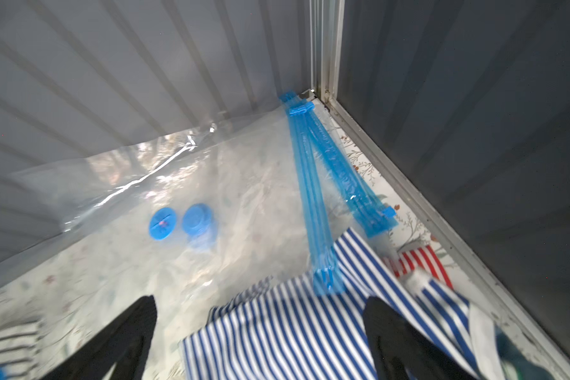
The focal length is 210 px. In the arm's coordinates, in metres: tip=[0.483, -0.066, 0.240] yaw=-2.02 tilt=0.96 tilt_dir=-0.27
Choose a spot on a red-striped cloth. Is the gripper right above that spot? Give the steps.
Red-striped cloth: at (420, 257)
Going straight down, the gripper lands at: (297, 307)
Offset right in the picture ≈ 0.150 m
Offset up in the picture ≈ 0.053 m
Picture right, in the arm's axes = (cos(yaw), sin(yaw)) = (cos(-2.02), sin(-2.02)) = (-0.434, -0.901)
Picture up, in the arm's axes = (-sin(yaw), cos(yaw)) = (0.901, -0.434)
Move = offset right × picture right + offset up × picture up = 0.150 × (-0.434, -0.901) + 0.053 × (0.901, -0.434) = (-0.017, -0.158) m
Goal = tip + move = (0.483, -0.066) + (-0.017, -0.158) = (0.466, -0.224) m
Length of the move = √((-0.017)² + (-0.158)²) = 0.159 m
Lined up (within 0.02 m)? 0.159 ≥ 0.02, so no
